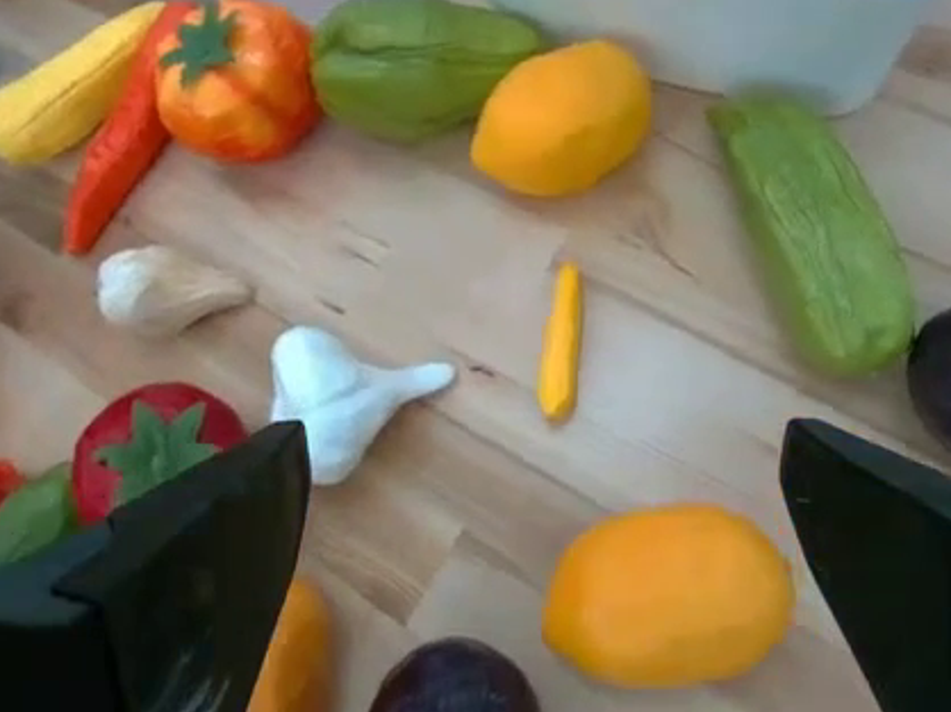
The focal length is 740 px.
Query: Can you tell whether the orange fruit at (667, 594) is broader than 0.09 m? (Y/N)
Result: N
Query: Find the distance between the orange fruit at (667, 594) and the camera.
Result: 22.2 cm
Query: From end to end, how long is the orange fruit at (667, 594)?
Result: 7.7 cm
